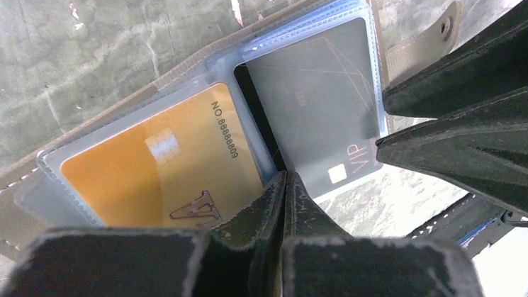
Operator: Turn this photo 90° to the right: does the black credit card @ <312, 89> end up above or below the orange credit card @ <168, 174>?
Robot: Below.
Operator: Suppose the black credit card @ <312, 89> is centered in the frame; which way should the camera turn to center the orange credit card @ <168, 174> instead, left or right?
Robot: Left.
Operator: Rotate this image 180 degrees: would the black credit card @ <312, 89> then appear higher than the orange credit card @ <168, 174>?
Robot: No.
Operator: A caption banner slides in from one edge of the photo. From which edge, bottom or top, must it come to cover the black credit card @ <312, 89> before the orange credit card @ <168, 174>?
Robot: Top.
